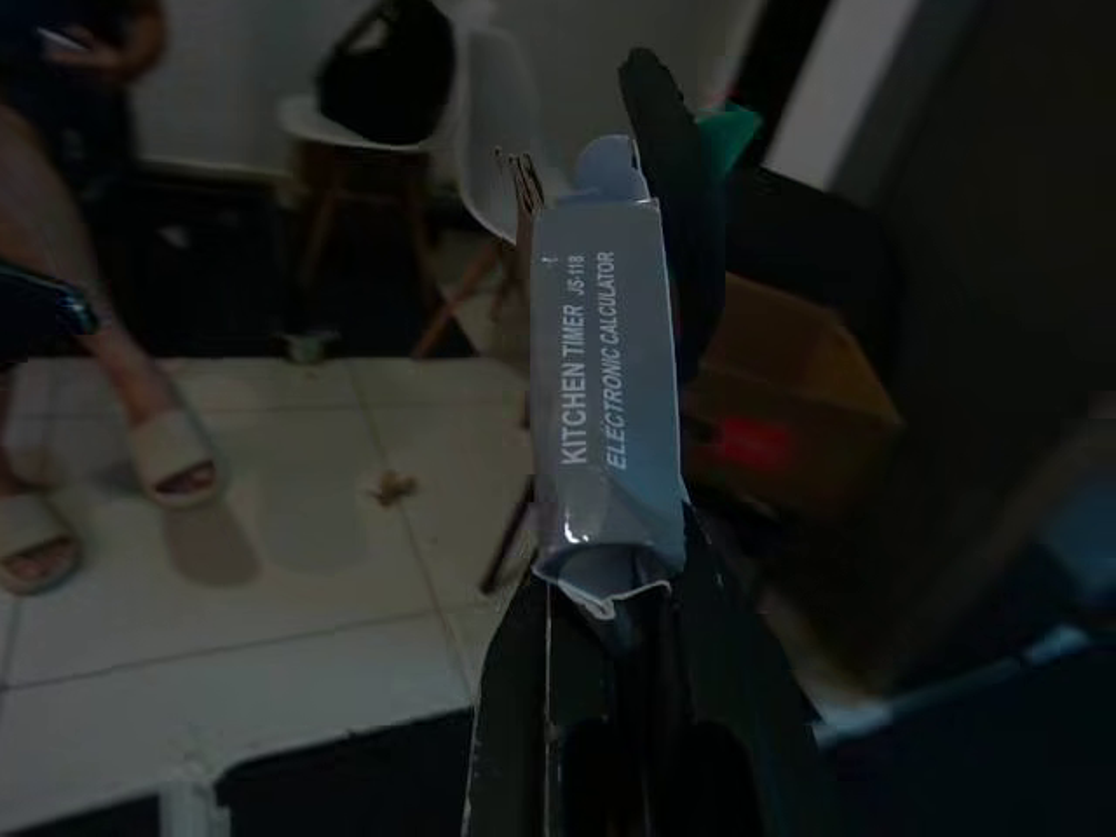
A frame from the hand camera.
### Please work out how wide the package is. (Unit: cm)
1.8cm

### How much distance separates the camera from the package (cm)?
8.7cm

